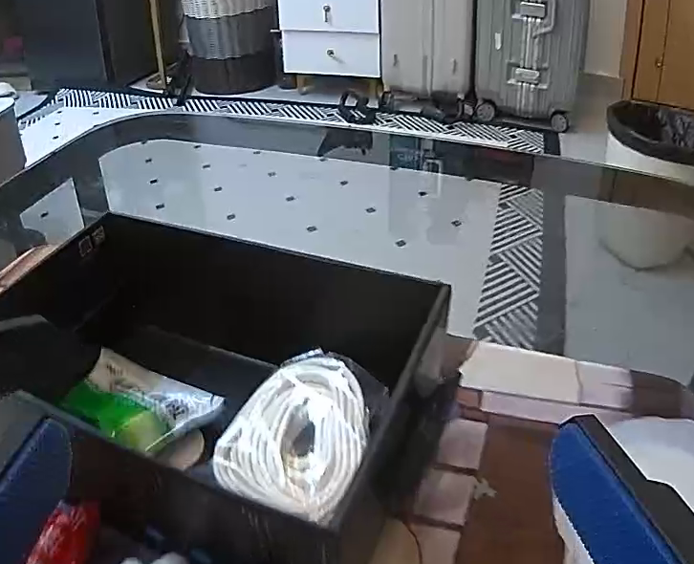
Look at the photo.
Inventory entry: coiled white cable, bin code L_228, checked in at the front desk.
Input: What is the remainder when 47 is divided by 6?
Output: 5
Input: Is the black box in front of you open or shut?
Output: The black box is open at the top.
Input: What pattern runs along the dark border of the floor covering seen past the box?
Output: White diagonal stripes
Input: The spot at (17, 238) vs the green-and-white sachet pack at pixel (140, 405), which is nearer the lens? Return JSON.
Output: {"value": "green-and-white sachet pack at pixel (140, 405)"}
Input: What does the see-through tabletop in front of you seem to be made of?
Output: Glass
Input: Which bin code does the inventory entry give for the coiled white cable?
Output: The bin code given is L_228.
